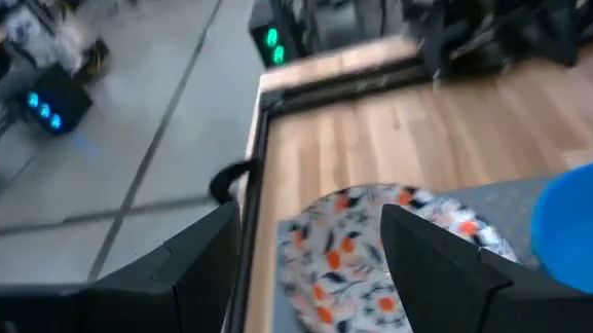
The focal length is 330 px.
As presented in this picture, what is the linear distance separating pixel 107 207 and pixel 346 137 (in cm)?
178.2

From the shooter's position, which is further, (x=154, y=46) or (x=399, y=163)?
(x=154, y=46)

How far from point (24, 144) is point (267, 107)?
3014 millimetres

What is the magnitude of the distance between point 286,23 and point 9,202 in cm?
228.3

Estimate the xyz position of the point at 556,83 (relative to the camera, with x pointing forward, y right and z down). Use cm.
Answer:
(51.0, 39.5, -12.6)

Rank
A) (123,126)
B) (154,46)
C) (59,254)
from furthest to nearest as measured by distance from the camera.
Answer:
(154,46)
(123,126)
(59,254)

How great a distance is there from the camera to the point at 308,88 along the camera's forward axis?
2.173 feet

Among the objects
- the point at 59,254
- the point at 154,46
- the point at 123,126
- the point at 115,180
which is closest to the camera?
the point at 59,254

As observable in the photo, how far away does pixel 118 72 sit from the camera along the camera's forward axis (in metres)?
3.298

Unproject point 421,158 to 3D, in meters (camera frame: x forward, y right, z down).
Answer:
(0.496, 0.185, -0.012)

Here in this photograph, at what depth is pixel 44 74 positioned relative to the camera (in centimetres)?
252.0

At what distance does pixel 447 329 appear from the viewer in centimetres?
7.3

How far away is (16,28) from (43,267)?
2428mm

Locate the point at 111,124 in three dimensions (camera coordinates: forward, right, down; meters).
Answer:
(2.572, -1.462, -0.329)

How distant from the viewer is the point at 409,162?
19.61 inches

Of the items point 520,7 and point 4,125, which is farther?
point 4,125

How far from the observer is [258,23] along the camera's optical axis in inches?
68.92

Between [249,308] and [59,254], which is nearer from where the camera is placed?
[249,308]

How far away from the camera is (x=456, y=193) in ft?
1.454

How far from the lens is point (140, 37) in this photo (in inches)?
148.79

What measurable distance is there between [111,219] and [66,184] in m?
0.680

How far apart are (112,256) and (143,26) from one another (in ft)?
11.104

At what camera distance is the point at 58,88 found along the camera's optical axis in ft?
8.529
